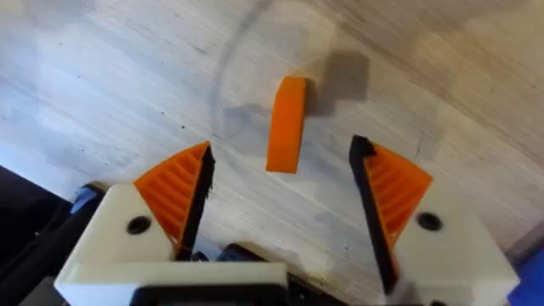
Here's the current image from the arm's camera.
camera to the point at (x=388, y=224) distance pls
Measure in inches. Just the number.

6.1

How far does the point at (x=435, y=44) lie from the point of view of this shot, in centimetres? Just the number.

23.6

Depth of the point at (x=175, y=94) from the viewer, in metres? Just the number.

0.278

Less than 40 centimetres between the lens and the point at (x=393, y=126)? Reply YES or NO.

YES

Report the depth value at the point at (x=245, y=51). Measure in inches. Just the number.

10.0

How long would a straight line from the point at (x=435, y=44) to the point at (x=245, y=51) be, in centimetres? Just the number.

14.8

